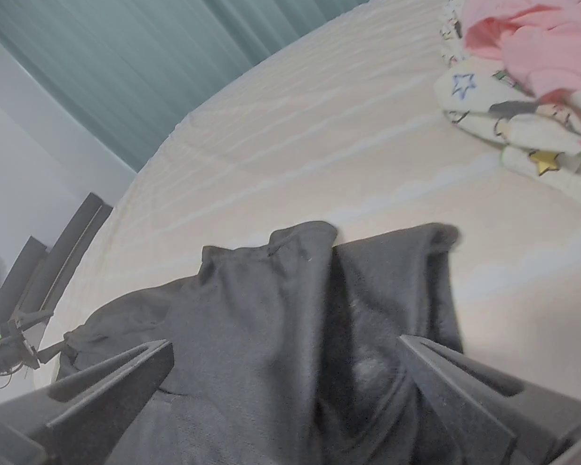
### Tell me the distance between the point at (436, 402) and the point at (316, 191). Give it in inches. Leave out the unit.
7.2

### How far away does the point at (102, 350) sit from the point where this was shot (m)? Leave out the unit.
0.259

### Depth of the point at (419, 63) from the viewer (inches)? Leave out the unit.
9.7

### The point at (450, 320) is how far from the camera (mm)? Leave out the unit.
104

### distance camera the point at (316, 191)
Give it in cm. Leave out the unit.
21.9

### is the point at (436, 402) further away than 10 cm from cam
no

